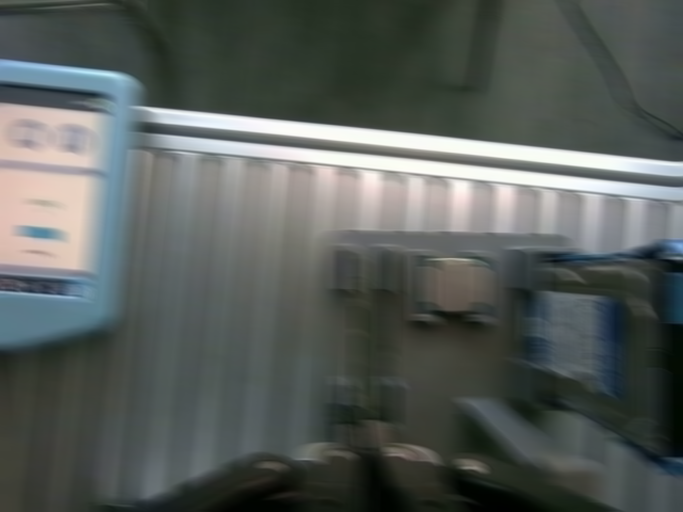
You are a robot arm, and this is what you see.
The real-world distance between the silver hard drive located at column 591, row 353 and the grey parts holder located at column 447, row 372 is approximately 12.0 centimeters.
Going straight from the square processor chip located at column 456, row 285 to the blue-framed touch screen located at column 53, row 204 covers 32.9 centimeters.
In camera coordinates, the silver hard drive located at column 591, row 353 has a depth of 26.2 centimeters.
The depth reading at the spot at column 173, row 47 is 121.8 centimeters.
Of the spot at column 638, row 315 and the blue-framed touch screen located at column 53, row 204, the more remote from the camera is the blue-framed touch screen located at column 53, row 204.
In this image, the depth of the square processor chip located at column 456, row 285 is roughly 34.4 centimeters.
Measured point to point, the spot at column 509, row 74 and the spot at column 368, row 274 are 117.9 centimeters apart.
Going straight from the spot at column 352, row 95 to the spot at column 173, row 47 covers 54.3 centimeters.
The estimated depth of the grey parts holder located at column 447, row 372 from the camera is 35.5 centimeters.
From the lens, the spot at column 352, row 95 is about 123.1 centimeters away.
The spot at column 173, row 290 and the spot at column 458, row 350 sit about 24.8 centimeters from each other.
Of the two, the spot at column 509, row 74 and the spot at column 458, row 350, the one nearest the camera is the spot at column 458, row 350.
